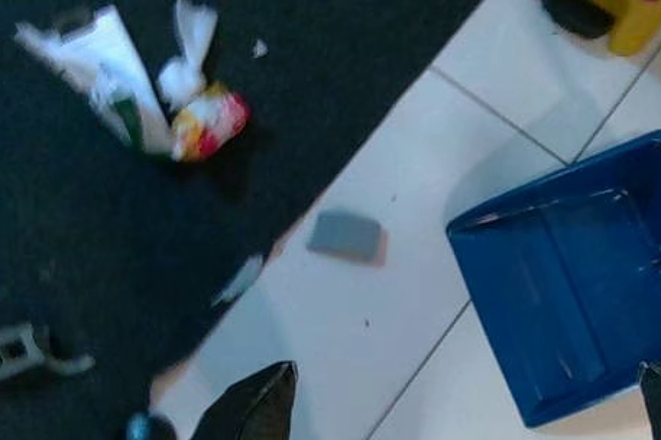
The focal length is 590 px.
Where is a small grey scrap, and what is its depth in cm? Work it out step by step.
Position in the image: (346, 233)
Edges: (315, 227), (386, 247)
Apparent span = √((386 − 315)² + (247 − 227)²) = 74 px
True span ≈ 9.1 cm
Distance from the camera = focal length × true span / apparent span = 590 × 9.1 / 74 = 72.6 cm
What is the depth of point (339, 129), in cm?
75.3
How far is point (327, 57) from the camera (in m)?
0.770
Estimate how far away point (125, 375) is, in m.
0.687
